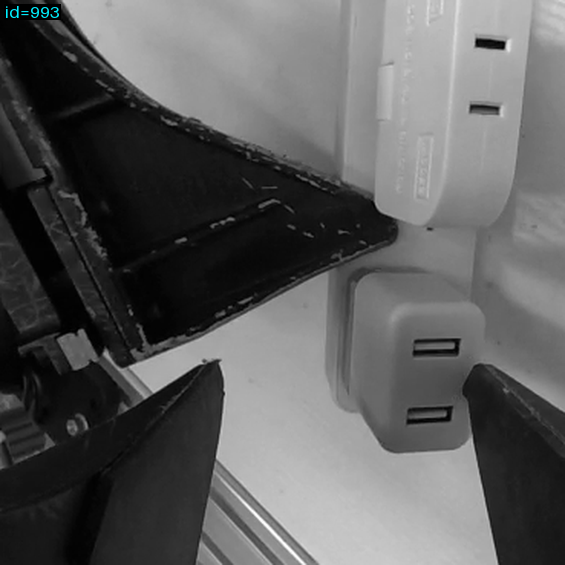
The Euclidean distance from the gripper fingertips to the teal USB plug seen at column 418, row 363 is 19 mm.
